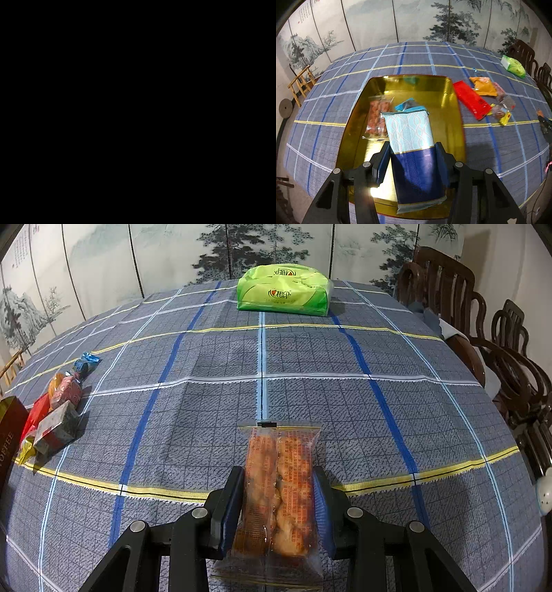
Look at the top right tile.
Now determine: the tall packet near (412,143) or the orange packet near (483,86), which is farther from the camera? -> The orange packet
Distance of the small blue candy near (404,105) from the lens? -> About 19.4 centimetres
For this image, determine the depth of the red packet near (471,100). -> About 20.6 centimetres
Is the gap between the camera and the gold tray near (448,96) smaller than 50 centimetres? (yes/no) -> Yes
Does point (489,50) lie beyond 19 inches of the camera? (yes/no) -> Yes
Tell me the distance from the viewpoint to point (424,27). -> About 72.2 centimetres
